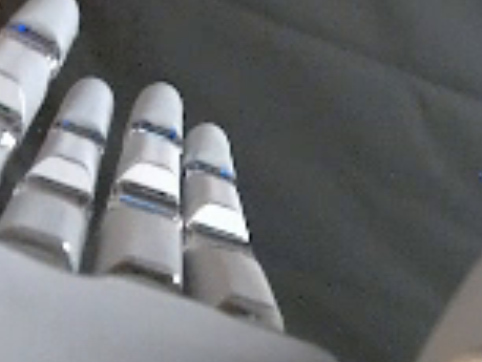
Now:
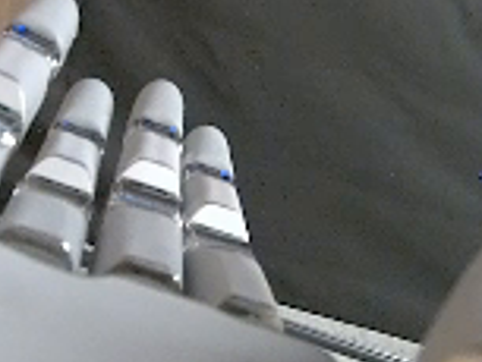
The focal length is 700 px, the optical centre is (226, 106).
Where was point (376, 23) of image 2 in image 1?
[334, 109]
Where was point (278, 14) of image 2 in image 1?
[235, 92]
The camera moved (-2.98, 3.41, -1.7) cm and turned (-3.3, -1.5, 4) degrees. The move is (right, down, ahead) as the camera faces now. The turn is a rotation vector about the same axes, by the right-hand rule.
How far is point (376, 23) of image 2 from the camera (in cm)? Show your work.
Same point in image 1: (334, 109)
Lens distortion: small, but non-square pixels can throw off triangulation
Estimated depth ~ 75.3 cm
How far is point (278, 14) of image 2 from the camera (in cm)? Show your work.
Same point in image 1: (235, 92)
Lens distortion: small, but non-square pixels can throw off triangulation
Estimated depth ~ 73.7 cm
